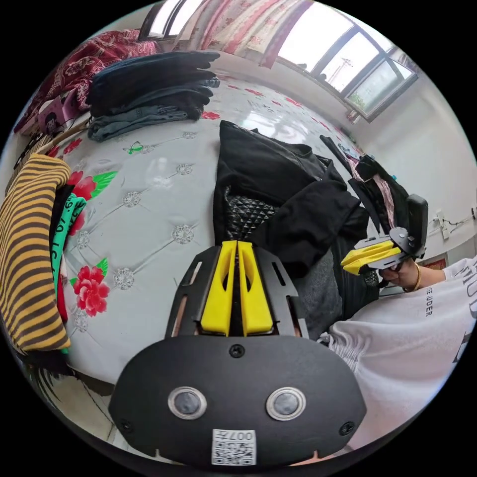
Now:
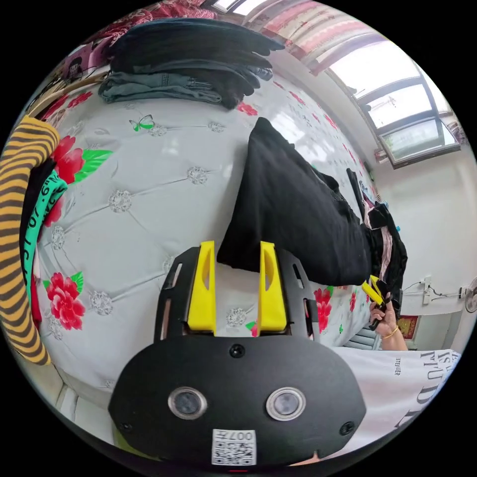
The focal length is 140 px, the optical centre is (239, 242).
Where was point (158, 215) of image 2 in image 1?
[162, 201]
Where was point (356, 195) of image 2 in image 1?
[337, 156]
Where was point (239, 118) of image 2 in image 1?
[205, 124]
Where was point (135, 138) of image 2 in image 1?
[132, 158]
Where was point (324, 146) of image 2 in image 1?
[290, 124]
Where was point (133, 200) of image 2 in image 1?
[141, 196]
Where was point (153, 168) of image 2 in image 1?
[151, 173]
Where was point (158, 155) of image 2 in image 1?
[152, 164]
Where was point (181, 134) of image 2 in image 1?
[164, 147]
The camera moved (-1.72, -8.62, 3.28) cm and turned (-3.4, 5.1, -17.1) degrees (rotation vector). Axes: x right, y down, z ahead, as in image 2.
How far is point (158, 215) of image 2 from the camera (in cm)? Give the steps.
In image 1: (162, 201)
Lens distortion: too large to triangulate
Depth ~ 16.4 cm
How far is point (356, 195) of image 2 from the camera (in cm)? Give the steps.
In image 1: (337, 156)
Lens distortion: too large to triangulate
Depth ~ 59.0 cm
